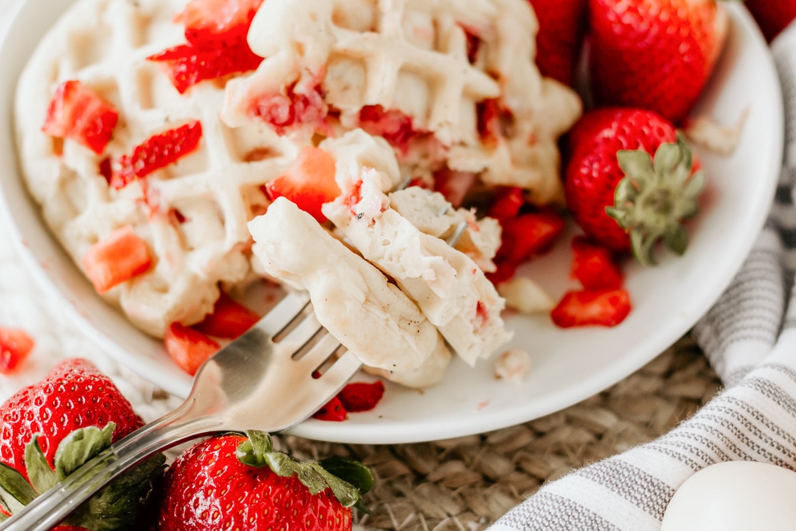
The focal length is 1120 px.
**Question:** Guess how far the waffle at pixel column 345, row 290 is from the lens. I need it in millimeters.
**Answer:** 266

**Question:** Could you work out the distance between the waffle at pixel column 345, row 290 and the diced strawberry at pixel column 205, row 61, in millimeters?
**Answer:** 81

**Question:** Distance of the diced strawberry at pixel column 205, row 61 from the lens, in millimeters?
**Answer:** 303

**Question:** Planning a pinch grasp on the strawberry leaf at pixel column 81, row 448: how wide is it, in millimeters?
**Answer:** 7

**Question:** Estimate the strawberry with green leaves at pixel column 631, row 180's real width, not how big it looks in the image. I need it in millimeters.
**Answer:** 39

